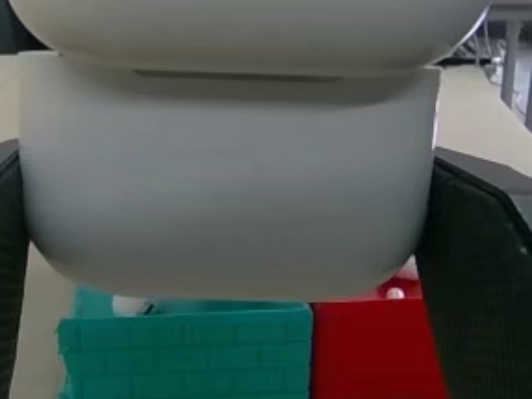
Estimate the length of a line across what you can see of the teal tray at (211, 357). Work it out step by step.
Real span ~ 7.2 cm
Edge pixels: (63, 357), (310, 357)
Apparent span = 310 - 63 = 247 px
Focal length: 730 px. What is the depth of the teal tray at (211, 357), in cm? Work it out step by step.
Distance = focal length * real span / apparent span = 730 * 7.2 / 247 = 21.3 cm
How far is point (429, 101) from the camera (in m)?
0.086
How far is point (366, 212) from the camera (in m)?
0.085
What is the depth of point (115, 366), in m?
0.212
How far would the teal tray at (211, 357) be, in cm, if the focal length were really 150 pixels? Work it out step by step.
Distance = focal length * real span / apparent span = 150 * 7.2 / 247 = 4.4 cm
